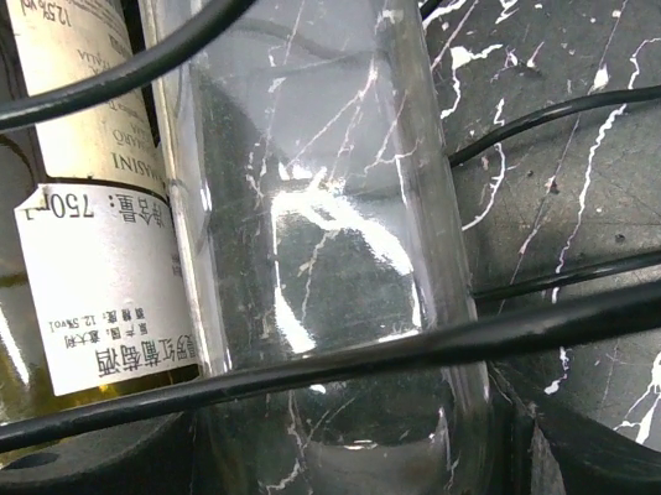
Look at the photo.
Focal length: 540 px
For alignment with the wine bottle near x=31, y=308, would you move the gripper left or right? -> left
